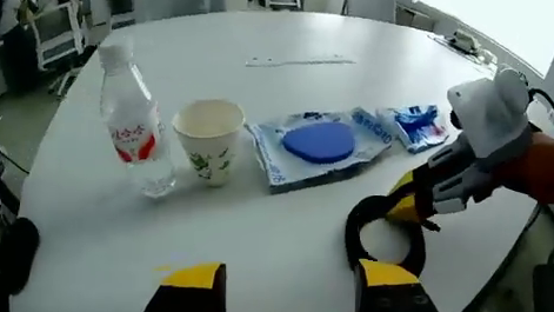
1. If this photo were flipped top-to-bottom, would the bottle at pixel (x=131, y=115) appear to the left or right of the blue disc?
left
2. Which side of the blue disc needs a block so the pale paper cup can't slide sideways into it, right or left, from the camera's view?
left
